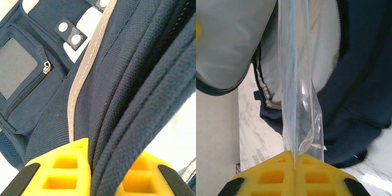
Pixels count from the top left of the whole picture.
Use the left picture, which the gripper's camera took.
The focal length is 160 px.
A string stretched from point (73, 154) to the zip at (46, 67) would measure twenty centimetres.
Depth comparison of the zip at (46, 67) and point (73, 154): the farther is the zip at (46, 67).
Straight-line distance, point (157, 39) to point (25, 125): twenty-four centimetres.
